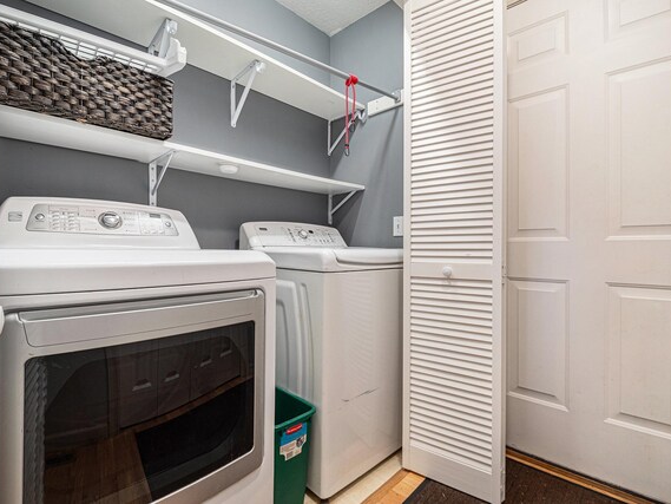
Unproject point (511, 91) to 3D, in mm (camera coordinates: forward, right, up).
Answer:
(1767, 887, 811)

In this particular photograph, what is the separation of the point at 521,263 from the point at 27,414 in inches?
73.5

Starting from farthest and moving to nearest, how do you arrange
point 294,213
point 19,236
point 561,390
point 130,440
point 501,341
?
point 294,213
point 561,390
point 501,341
point 19,236
point 130,440

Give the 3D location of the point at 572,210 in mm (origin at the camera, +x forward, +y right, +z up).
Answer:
(1577, 1065, 185)

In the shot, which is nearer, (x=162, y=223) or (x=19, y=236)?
(x=19, y=236)

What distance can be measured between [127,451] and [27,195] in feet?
3.35

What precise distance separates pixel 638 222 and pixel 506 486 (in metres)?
1.22

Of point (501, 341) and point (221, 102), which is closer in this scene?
point (501, 341)

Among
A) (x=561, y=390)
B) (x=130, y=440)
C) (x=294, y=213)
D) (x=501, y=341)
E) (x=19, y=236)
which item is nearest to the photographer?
(x=130, y=440)

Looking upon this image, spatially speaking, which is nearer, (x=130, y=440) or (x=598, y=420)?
(x=130, y=440)

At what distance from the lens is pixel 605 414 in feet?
4.90

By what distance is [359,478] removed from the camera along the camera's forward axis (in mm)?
1537

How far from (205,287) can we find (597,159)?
1667 millimetres

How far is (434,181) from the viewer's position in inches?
60.6

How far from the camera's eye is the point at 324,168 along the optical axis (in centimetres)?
236

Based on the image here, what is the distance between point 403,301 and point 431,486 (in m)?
0.79

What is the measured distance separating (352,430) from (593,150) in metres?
1.59

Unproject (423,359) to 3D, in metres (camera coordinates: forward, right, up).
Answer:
(1.56, 0.40, -0.48)

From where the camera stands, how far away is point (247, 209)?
1.91 metres

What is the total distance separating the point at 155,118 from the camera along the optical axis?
4.00ft

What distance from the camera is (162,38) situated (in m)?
1.38

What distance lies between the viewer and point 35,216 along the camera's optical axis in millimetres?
1133

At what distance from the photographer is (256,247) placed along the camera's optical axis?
1.70 meters
